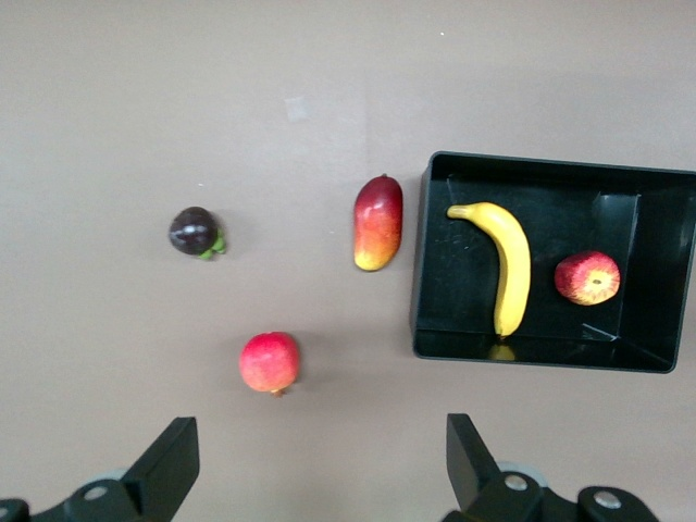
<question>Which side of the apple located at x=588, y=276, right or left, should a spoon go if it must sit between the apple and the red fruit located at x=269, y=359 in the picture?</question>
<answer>left</answer>
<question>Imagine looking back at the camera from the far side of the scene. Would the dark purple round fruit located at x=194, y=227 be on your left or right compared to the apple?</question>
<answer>right</answer>
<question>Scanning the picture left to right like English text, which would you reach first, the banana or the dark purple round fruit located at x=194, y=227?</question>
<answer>the dark purple round fruit</answer>
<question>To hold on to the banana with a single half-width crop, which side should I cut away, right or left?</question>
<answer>left</answer>
